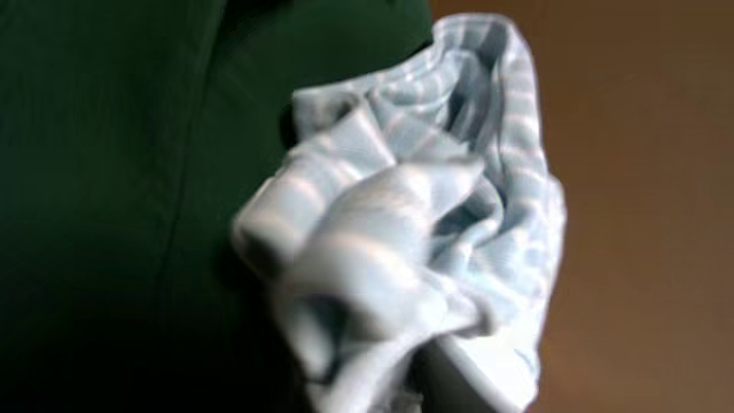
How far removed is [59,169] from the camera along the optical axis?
75 mm

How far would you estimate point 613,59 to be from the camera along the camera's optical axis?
23.3 centimetres

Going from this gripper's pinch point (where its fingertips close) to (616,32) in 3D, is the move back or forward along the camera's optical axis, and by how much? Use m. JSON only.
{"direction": "forward", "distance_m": 0.130}

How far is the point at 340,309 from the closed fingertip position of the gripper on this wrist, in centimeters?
2.4

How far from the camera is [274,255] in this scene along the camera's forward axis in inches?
3.16

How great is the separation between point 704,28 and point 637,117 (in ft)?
0.187

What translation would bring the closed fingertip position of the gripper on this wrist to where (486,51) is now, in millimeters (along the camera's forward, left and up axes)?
(25, -40, 85)

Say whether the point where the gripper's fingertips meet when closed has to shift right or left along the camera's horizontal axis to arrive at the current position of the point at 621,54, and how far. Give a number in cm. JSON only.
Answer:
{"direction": "right", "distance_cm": 15.9}

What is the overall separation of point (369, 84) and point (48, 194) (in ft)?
0.263

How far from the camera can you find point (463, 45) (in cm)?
12.3

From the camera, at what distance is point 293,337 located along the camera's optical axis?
0.255ft

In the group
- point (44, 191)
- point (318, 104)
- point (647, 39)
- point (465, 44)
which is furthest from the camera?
point (647, 39)

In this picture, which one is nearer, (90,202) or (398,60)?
(90,202)

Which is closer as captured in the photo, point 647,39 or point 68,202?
point 68,202

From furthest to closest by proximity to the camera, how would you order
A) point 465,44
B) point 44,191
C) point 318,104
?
point 465,44 > point 318,104 > point 44,191

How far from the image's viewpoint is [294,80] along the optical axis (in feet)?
0.337

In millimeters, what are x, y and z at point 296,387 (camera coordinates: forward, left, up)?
(67, 13, -33)

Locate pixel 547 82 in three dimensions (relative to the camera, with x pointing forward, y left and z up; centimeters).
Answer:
(25.3, -12.3, 8.6)

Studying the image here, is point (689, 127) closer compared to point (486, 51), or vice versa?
point (486, 51)

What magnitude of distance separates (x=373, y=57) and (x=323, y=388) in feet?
0.294

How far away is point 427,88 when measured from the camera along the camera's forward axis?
0.375 feet

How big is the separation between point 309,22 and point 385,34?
24 mm

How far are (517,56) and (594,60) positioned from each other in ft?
0.538

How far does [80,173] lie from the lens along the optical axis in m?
0.077

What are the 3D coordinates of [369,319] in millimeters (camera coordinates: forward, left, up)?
(73, 0, -22)

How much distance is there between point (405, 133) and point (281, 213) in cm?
4.3

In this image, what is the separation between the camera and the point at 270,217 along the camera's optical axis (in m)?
0.082
